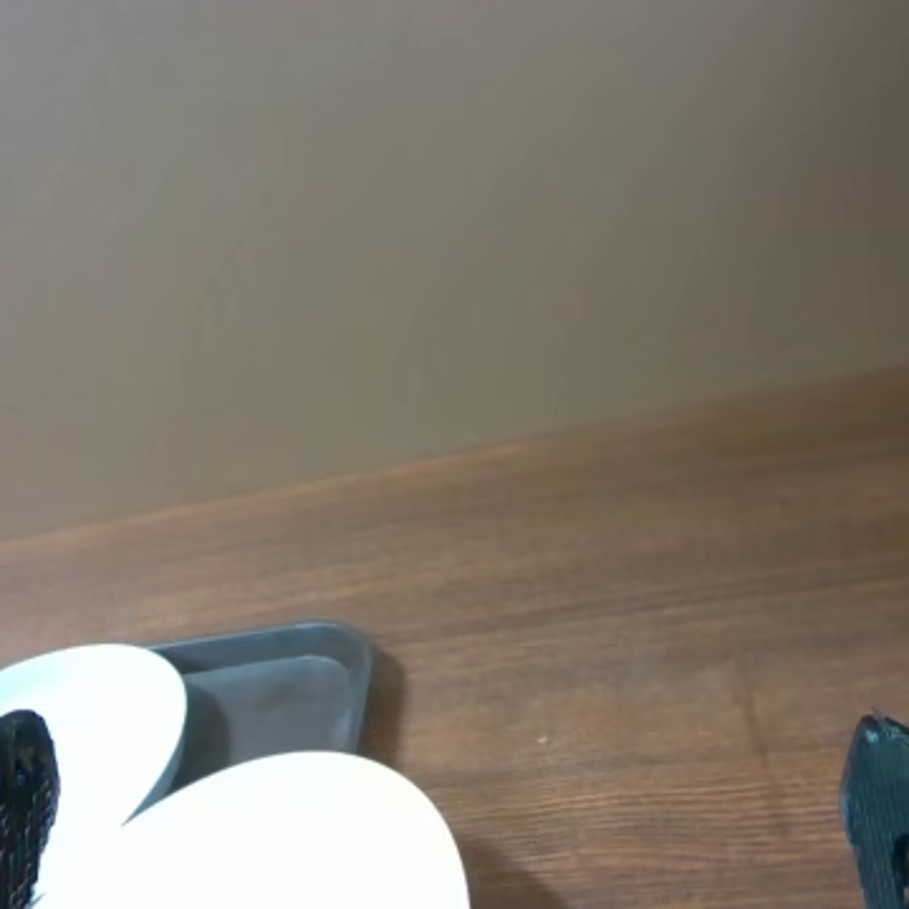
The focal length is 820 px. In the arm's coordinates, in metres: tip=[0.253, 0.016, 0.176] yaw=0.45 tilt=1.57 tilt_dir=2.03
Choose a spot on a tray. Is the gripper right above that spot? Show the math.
Tray: pixel (281, 670)
Going straight down, the gripper lands: below the picture
Error right in the picture ~ -0.135 m
Error up in the picture ~ 0.268 m
Picture right, in the arm's axes = (cos(yaw), sin(yaw)) = (cos(0.45), sin(0.45)) = (0.900, 0.435)
Picture up, in the arm's axes = (-sin(yaw), cos(yaw)) = (-0.435, 0.900)
Move = error right * picture right + error up * picture up = -0.135 * (0.900, 0.435) + 0.268 * (-0.435, 0.900) = (-0.238, 0.182) m
Target = tip + move = (0.253, 0.016) + (-0.238, 0.182) = (0.015, 0.198) m
Length of the move = sqrt((-0.238)**2 + 0.182**2) = 0.300 m
Lined up (within 0.02 m)? 0.300 >= 0.02, so no
